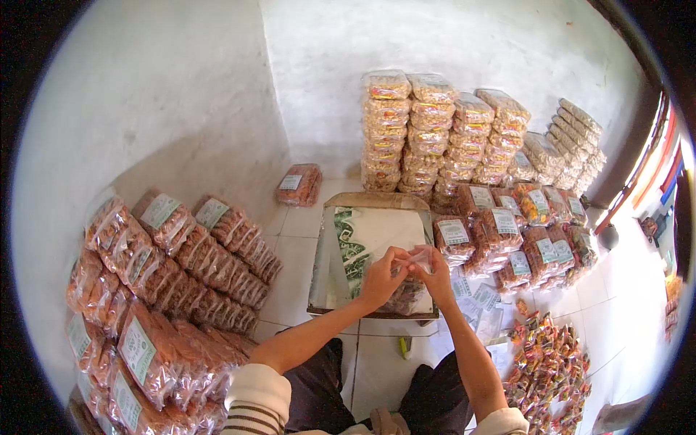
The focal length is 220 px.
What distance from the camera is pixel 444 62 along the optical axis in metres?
0.679

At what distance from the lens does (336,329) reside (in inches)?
14.09

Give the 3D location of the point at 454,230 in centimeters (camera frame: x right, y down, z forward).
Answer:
(36.1, 1.5, 72.4)

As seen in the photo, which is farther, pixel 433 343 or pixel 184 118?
pixel 433 343

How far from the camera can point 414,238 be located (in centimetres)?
72.6

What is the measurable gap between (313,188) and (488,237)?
0.827 metres

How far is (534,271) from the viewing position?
62.3 centimetres

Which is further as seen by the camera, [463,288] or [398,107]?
[463,288]

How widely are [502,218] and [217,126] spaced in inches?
40.60

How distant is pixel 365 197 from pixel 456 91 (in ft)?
1.649

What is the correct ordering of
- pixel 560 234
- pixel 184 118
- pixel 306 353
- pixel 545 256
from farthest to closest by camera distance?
pixel 560 234, pixel 545 256, pixel 184 118, pixel 306 353

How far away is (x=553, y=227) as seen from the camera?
662mm

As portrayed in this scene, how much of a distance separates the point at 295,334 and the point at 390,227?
0.523 m

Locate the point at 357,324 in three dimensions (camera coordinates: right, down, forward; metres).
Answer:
(0.022, 0.350, 0.741)

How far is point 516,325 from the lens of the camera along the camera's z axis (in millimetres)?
638

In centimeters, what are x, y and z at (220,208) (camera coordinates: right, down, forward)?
(-38.9, -5.2, 57.9)

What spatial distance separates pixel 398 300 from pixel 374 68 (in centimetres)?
87.1

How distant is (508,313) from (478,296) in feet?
0.536

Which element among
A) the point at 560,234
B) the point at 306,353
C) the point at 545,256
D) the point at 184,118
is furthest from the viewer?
the point at 560,234

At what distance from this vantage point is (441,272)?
399 mm

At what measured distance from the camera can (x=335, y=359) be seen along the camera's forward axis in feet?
2.126

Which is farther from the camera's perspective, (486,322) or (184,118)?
(486,322)

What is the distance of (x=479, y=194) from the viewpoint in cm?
77.6
